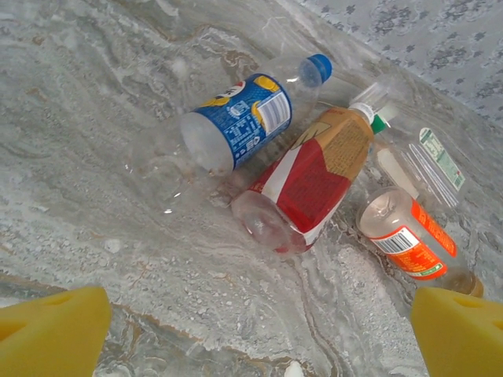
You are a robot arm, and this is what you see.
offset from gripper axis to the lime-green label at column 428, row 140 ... right: 18.4 cm; down: 2.4 cm
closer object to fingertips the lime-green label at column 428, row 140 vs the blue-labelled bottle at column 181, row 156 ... the blue-labelled bottle
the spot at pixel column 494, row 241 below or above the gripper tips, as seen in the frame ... above
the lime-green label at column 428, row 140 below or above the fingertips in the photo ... above
